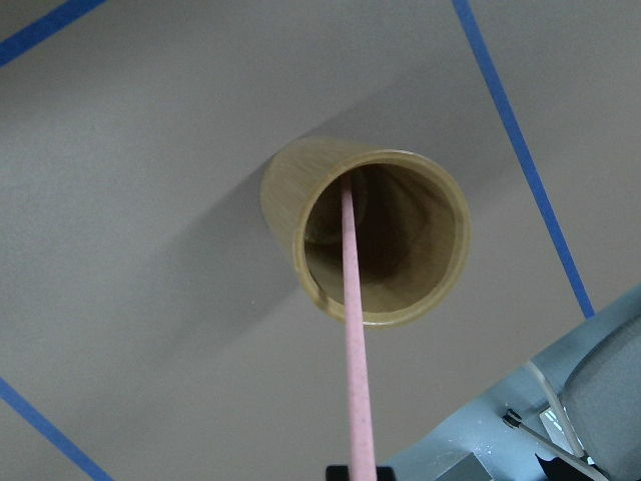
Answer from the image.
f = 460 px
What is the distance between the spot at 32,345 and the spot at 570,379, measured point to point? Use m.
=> 1.086
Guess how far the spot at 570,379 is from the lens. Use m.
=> 1.047
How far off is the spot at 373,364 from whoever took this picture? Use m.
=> 0.372
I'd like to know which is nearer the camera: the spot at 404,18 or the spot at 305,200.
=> spot at 305,200
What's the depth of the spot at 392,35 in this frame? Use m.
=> 0.305
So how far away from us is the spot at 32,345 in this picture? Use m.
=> 0.305
